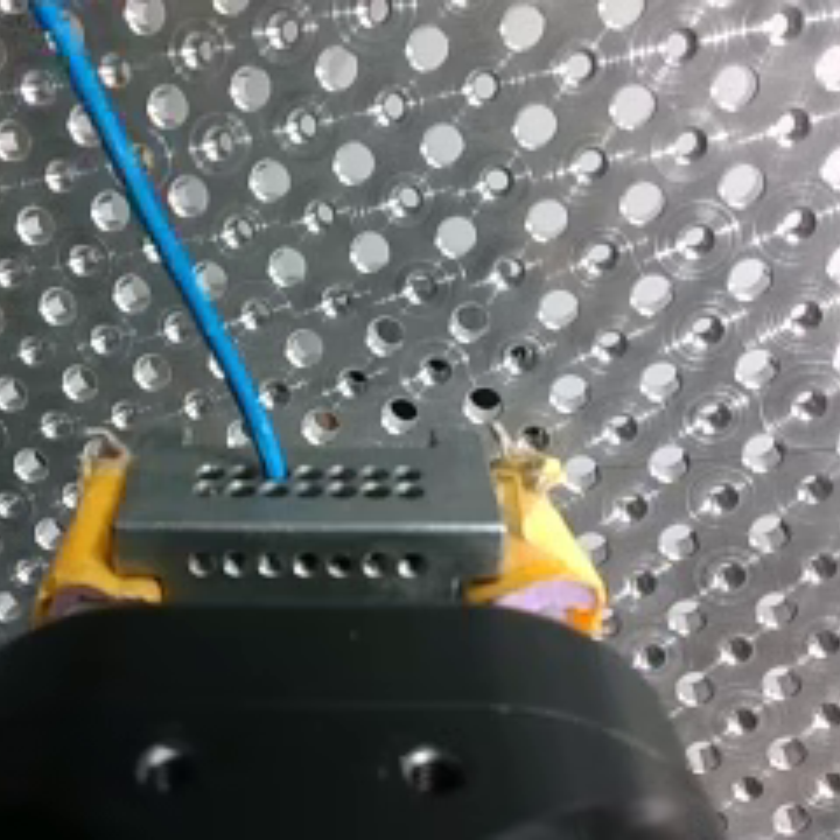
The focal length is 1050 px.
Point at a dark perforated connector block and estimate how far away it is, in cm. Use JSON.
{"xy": [376, 530], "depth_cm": 11.2}
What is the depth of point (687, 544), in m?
0.25
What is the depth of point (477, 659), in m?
0.08
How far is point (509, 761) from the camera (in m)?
0.07
